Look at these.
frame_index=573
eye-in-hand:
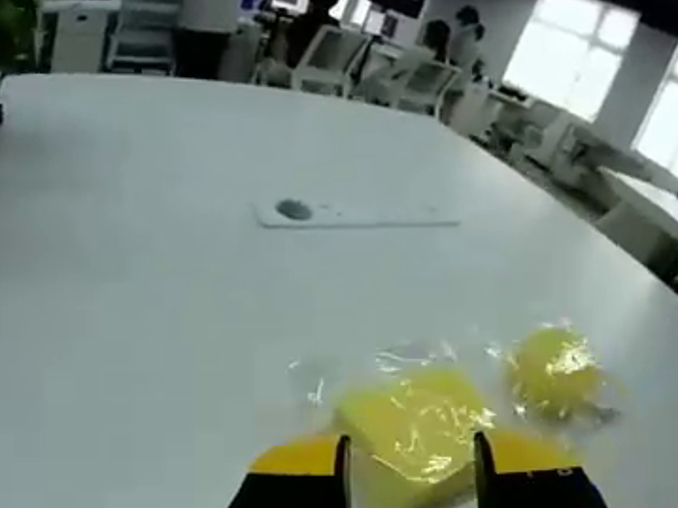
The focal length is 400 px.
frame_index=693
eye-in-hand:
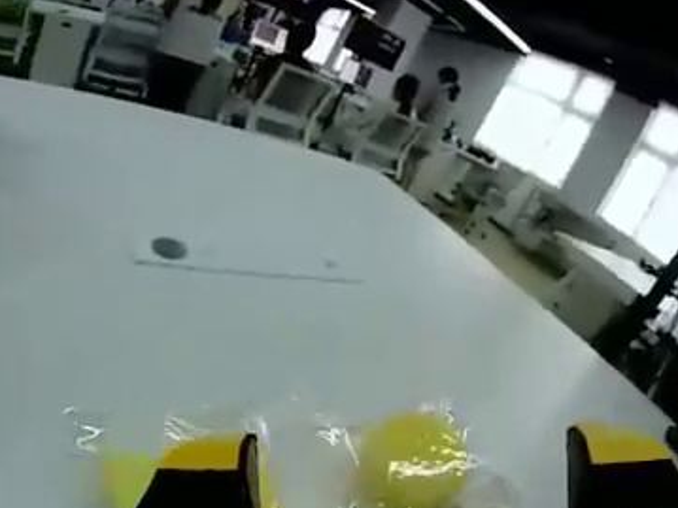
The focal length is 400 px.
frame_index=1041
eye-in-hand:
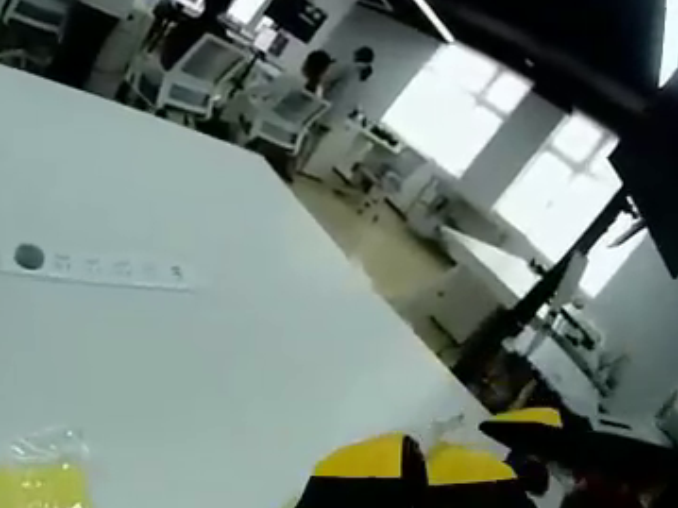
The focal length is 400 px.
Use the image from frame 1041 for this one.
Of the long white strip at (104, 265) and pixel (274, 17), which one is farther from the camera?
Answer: pixel (274, 17)
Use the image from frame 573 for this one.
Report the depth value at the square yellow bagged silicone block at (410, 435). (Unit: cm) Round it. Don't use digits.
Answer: twenty centimetres
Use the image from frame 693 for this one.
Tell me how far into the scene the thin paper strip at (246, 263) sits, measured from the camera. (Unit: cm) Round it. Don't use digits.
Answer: forty-five centimetres
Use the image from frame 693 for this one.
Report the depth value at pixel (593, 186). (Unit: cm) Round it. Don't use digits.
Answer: four hundred twelve centimetres
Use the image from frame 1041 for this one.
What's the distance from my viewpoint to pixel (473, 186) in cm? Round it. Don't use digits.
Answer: four hundred eighty-five centimetres
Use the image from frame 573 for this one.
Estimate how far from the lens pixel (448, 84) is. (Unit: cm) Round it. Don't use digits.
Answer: two hundred ninety-one centimetres
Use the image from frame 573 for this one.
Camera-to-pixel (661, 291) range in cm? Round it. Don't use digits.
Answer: fifty-nine centimetres
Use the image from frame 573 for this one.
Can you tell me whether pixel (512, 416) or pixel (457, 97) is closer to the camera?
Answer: pixel (512, 416)
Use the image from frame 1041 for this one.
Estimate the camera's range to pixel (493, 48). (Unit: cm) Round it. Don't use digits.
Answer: four hundred seventy-seven centimetres
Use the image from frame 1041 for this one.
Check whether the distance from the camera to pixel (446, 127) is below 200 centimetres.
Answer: no
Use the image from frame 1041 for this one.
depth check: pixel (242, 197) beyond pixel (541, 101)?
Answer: no
